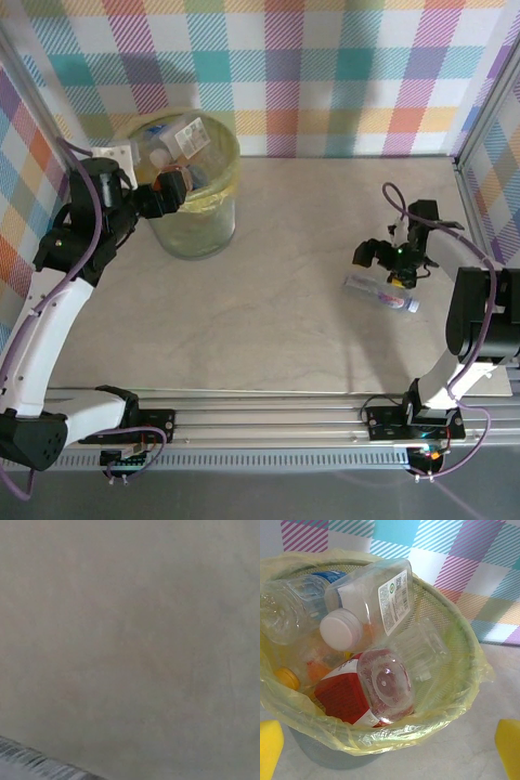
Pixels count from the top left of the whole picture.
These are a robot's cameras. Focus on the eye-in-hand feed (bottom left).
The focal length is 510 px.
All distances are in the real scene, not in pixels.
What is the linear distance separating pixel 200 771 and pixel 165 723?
0.61 inches

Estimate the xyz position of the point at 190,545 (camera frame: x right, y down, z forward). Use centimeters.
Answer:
(1.3, -2.4, 11.9)

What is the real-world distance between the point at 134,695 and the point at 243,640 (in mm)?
32

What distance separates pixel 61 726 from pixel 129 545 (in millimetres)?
55

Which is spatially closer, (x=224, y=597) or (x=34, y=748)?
(x=224, y=597)

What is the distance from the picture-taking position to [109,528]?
125 mm

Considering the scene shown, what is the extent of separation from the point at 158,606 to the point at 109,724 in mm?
36

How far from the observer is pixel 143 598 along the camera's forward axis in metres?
0.127

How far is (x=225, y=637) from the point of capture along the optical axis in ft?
0.401

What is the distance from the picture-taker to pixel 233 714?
0.127 meters

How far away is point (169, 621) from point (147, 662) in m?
0.012

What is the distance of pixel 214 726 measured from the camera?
12.9 cm

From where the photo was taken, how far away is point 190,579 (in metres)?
0.121

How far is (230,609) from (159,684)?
0.026 meters

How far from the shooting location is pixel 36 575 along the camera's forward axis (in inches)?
5.33

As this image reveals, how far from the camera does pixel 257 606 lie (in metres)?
0.118

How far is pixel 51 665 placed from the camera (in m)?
0.142

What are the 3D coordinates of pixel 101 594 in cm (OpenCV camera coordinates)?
(-0.7, -1.4, 13.0)

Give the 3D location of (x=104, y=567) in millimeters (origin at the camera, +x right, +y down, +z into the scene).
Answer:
(-6, -20, 128)
